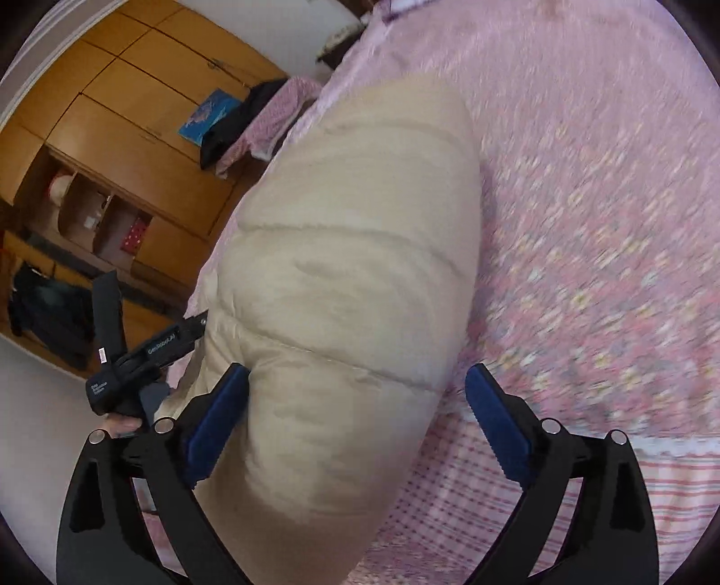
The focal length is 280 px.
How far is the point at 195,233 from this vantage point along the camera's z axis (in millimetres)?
1544

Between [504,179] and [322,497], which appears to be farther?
[504,179]

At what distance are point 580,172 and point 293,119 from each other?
163.0 centimetres

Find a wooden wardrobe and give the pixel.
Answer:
(134, 112)

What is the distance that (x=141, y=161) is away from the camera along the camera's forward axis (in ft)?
3.90

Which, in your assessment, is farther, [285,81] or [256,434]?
[285,81]

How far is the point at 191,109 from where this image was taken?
1.33 metres

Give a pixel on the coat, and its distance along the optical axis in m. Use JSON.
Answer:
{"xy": [351, 269], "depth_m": 0.095}

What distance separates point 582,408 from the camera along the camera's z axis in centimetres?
7.2

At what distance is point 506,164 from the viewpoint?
0.15 metres

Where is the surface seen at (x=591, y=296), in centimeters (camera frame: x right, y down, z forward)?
(9.8, 0.1, 8.6)

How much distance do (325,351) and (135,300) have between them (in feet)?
7.22

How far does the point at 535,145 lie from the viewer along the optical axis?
136 millimetres

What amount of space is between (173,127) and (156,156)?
23.4 centimetres

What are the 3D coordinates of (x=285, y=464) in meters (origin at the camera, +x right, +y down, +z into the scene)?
(-0.023, 0.055, 0.076)

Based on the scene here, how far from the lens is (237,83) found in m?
1.51

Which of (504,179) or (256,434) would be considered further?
(504,179)

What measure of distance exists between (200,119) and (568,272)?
2.09 m

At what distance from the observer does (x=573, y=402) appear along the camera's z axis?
2.98 inches
